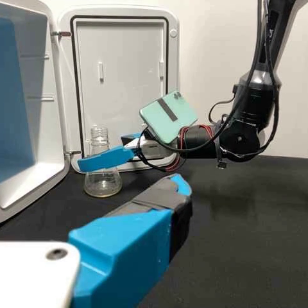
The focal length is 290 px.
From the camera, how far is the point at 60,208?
51.4 cm

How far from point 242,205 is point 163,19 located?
405 millimetres

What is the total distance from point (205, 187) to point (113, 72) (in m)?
0.315

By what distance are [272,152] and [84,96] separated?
1.637 ft

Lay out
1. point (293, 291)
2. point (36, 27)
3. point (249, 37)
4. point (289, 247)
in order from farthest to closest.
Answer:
point (249, 37)
point (36, 27)
point (289, 247)
point (293, 291)

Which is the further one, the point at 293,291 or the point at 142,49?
the point at 142,49

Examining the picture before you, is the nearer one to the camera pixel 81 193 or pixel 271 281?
pixel 271 281

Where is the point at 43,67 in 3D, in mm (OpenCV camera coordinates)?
(-227, -177, 579)

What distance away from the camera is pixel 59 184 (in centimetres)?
61.1

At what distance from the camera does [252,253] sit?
402 millimetres

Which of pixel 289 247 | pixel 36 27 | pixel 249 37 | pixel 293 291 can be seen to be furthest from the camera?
pixel 249 37

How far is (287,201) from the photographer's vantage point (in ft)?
1.800

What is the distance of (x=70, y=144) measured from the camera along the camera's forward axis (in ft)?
2.081

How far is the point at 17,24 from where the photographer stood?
1.838ft

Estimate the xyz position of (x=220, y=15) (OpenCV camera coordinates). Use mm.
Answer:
(156, -326, 693)

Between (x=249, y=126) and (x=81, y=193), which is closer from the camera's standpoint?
(x=249, y=126)

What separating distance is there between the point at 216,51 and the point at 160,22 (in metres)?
0.178

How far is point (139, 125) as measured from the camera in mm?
670

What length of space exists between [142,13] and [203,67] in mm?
219

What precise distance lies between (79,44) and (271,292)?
53.5cm

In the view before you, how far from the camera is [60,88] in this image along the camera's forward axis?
59.7cm

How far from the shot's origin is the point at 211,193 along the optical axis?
22.69 inches

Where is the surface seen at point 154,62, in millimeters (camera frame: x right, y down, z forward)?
(0, -201, 634)
